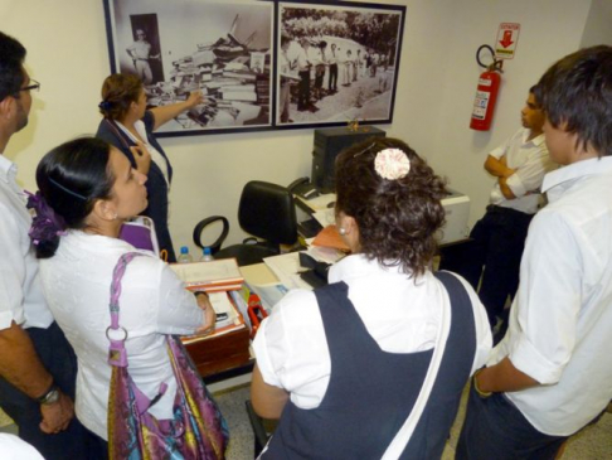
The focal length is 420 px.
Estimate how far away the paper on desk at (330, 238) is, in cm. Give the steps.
Edges: (311, 241), (350, 250)
Actual size ≈ 17.4 cm
Apparent size = sqrt((350 - 311)^2 + (250 - 241)^2) = 40 px
Distance from the camera = focal length * actual size / apparent size = 420 * 17.4 / 40 = 182.7 cm
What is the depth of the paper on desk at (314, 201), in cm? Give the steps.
Edges: (297, 199), (335, 195)
Actual size ≈ 26.3 cm
Apparent size = sqrt((335 - 297)^2 + (199 - 195)^2) = 38 px
Distance from the camera = focal length * actual size / apparent size = 420 * 26.3 / 38 = 290.7 cm
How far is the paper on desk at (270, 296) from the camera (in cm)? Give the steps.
Edges: (249, 284), (272, 308)
Actual size ≈ 13.7 cm
Apparent size = sqrt((272 - 249)^2 + (308 - 284)^2) = 33 px
Distance from the camera = focal length * actual size / apparent size = 420 * 13.7 / 33 = 174.4 cm
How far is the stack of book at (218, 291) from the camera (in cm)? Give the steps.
Edges: (204, 261), (216, 336)
Actual size ≈ 29.5 cm
Apparent size = sqrt((216 - 204)^2 + (336 - 261)^2) = 76 px
Distance from the camera = focal length * actual size / apparent size = 420 * 29.5 / 76 = 163.0 cm
